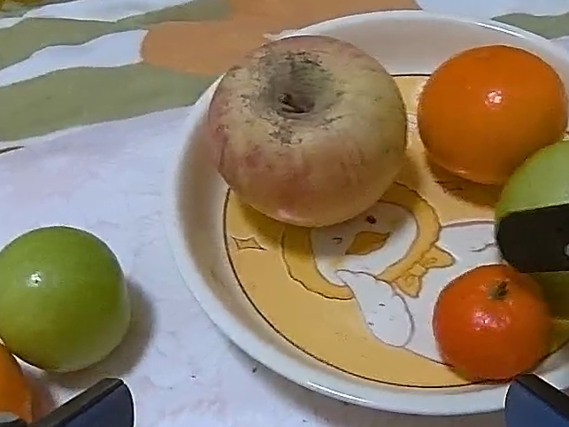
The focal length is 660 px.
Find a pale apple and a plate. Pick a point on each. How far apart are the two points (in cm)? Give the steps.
Pale apple: pixel (307, 119), depth ≈ 22.0 cm
Plate: pixel (331, 307), depth ≈ 24.0 cm
Offset across the image ≈ 6.6 cm
Depth offset = 24.0 − 22.0 = 2.0 cm
Total distance = √(offset across the image² + depth offset²) = √(6.6² + 2.0²) = 6.9 cm
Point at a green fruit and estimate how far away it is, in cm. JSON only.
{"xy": [56, 291], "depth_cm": 20.7}
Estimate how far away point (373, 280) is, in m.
0.247
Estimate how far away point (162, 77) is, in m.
0.598
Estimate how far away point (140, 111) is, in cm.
57.8
